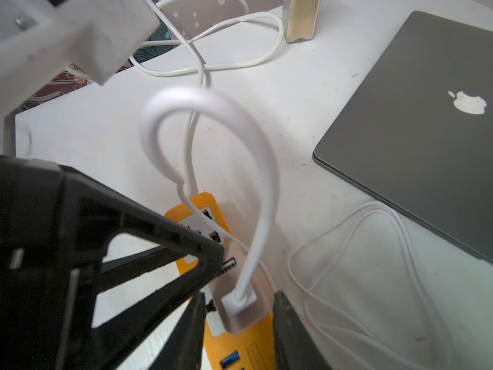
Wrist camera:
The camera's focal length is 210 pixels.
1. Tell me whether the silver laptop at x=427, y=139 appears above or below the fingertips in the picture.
In the picture, the silver laptop at x=427, y=139 is above the fingertips.
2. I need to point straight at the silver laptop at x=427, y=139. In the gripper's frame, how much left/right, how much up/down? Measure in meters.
Go 0.197m to the right and 0.030m up.
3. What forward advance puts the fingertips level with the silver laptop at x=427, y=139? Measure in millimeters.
About 150mm.
